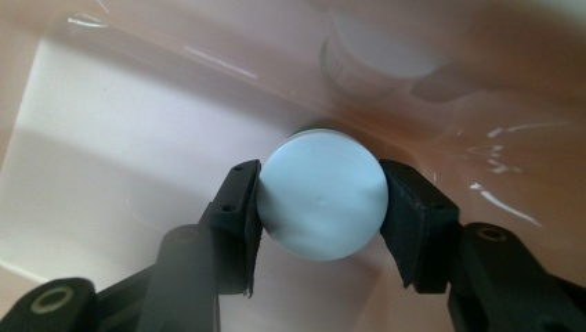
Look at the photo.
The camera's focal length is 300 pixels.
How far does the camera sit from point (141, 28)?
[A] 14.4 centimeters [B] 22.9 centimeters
A
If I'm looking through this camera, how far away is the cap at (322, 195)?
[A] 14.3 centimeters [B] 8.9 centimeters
B
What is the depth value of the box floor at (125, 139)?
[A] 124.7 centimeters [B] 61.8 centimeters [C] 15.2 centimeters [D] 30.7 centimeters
C
